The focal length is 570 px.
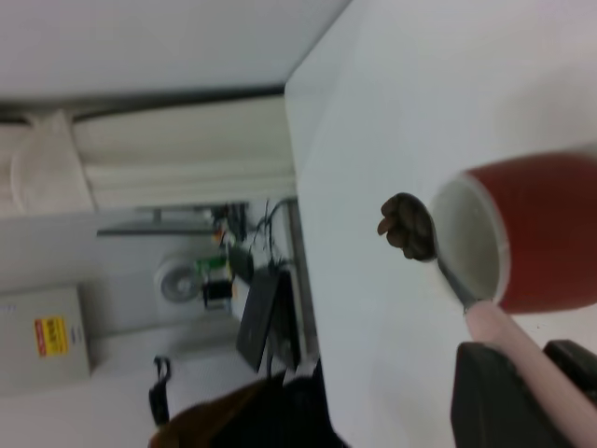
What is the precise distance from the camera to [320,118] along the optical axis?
0.78 m

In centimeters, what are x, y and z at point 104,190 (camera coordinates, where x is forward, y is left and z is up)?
(89.6, 29.8, 6.0)

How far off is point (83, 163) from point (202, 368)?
2114mm

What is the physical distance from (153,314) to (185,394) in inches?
17.02

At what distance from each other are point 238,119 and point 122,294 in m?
1.97

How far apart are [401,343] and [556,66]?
0.36 m

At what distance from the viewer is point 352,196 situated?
0.71m

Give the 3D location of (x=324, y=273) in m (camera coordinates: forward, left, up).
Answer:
(0.865, -0.047, -0.067)

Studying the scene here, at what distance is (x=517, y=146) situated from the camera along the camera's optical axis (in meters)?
0.39

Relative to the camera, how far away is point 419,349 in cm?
58.7

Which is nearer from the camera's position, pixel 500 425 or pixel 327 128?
pixel 500 425

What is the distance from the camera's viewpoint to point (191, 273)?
2737 mm

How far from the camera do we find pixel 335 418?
925 millimetres

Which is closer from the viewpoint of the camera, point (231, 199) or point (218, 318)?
point (231, 199)

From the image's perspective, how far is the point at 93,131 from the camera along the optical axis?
34.14 inches

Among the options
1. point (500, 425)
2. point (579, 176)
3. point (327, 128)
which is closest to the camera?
point (500, 425)

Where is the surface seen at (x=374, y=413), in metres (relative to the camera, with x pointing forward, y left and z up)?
(0.742, -0.105, -0.240)

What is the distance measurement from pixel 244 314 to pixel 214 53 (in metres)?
1.03

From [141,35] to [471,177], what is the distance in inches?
19.26

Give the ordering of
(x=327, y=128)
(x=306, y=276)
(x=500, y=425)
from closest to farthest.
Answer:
1. (x=500, y=425)
2. (x=327, y=128)
3. (x=306, y=276)

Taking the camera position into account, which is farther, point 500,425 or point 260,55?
point 260,55

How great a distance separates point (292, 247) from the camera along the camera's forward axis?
1367 millimetres

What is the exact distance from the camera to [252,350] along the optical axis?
144.8cm
